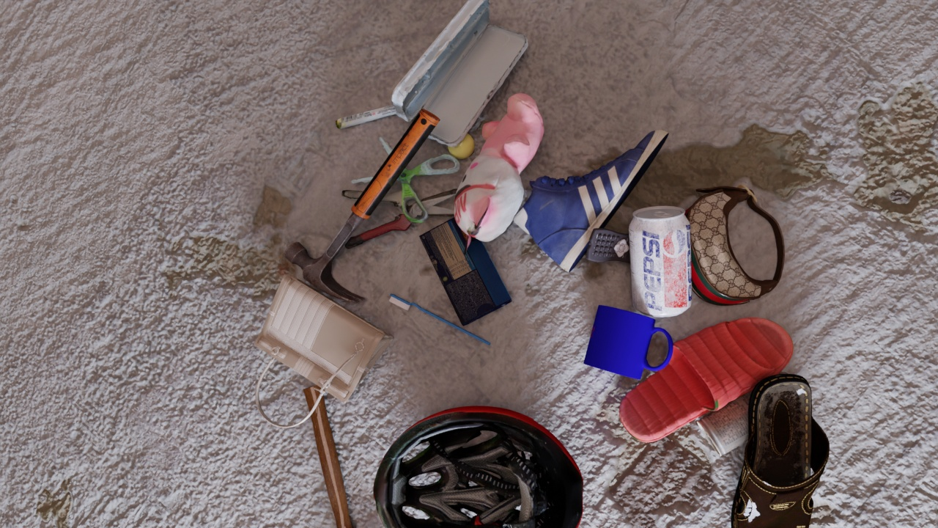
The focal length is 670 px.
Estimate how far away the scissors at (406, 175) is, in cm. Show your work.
Edge pixels: (352, 182), (459, 163)
True size across the view ~ 16.3 cm
Apparent size = sqrt((459 - 352)**2 + (182 - 163)**2) = 109 px
Distance = focal length * true size / apparent size = 670 * 16.3 / 109 = 100.2 cm
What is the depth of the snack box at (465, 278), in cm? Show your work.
Edge pixels: (442, 223), (487, 314)
True size across the view ~ 14.9 cm
Apparent size = sqrt((487 - 442)**2 + (314 - 223)**2) = 102 px
Distance = focal length * true size / apparent size = 670 * 14.9 / 102 = 97.9 cm
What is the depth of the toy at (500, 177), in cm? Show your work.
Edge pixels: (528, 94), (469, 239)
True size across the view ~ 21.6 cm
Apparent size = sqrt((528 - 469)**2 + (239 - 94)**2) = 157 px
Distance = focal length * true size / apparent size = 670 * 21.6 / 157 = 92.2 cm
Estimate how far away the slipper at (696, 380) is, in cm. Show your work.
Edge pixels: (619, 415), (786, 331)
True size across the view ~ 24.9 cm
Apparent size = sqrt((786 - 619)**2 + (415 - 331)**2) = 187 px
Distance = focal length * true size / apparent size = 670 * 24.9 / 187 = 89.2 cm
